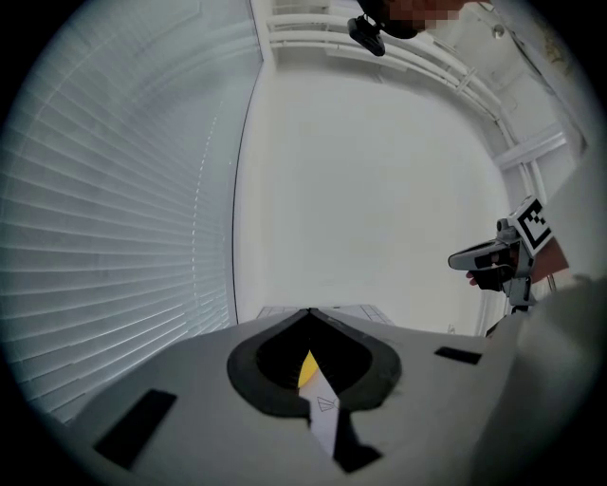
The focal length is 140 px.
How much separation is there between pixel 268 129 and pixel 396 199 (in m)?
0.925

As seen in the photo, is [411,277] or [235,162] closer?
[235,162]

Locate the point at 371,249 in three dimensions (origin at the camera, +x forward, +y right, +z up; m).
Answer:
(0.735, 0.361, -0.043)

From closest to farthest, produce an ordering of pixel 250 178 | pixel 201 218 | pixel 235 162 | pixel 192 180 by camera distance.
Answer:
1. pixel 192 180
2. pixel 201 218
3. pixel 235 162
4. pixel 250 178

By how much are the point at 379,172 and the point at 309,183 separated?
43.8 cm

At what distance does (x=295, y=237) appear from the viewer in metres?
0.747

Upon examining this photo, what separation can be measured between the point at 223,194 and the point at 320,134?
2.405 ft

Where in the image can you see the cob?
[305, 371]

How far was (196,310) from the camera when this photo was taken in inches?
11.26

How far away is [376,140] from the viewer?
775mm

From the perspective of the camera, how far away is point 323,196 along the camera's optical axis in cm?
75.7

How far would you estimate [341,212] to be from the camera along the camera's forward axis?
2.463 feet

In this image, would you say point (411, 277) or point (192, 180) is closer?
point (192, 180)

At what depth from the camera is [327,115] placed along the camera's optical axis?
2.595ft

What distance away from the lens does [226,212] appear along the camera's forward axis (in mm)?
439

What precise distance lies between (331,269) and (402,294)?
1.514 feet

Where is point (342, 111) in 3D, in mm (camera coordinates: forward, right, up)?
(793, 270, 923)

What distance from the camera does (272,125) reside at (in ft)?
2.593
